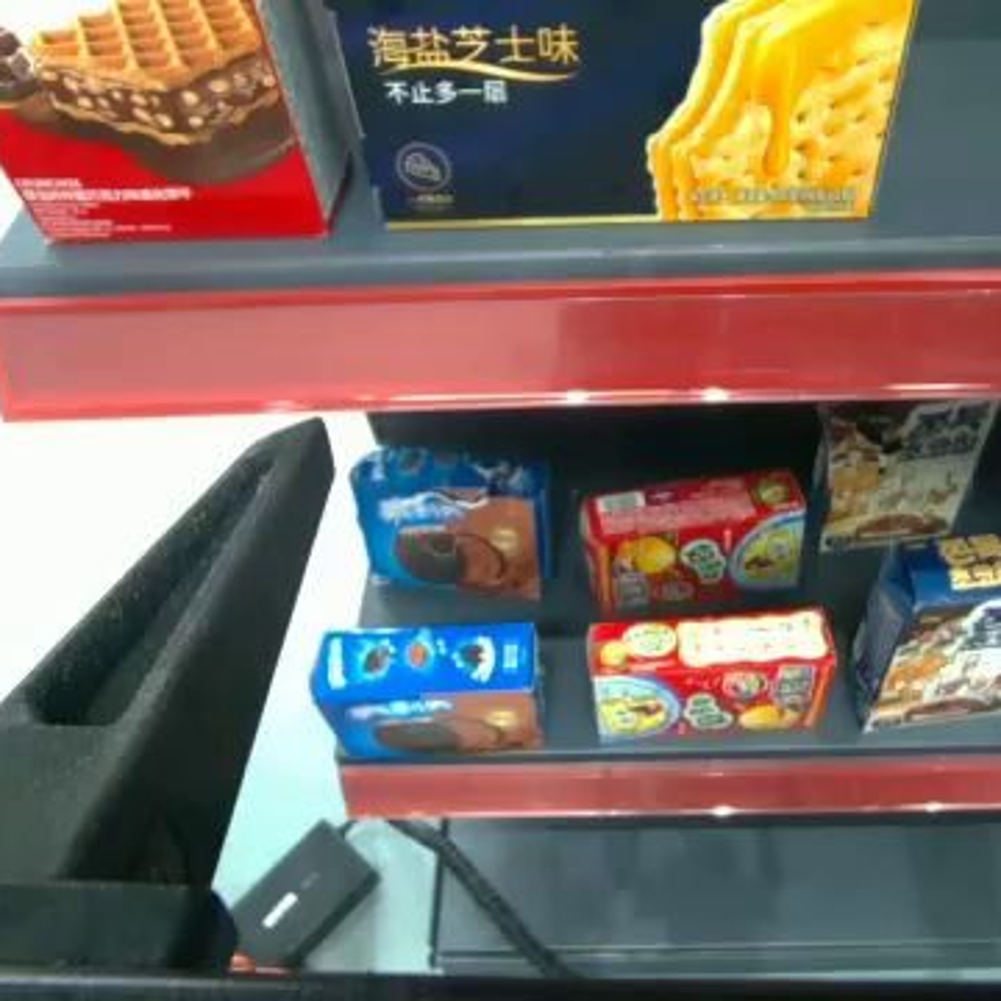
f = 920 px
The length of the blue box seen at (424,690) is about 0.134m.
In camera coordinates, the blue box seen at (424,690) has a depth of 0.552m.
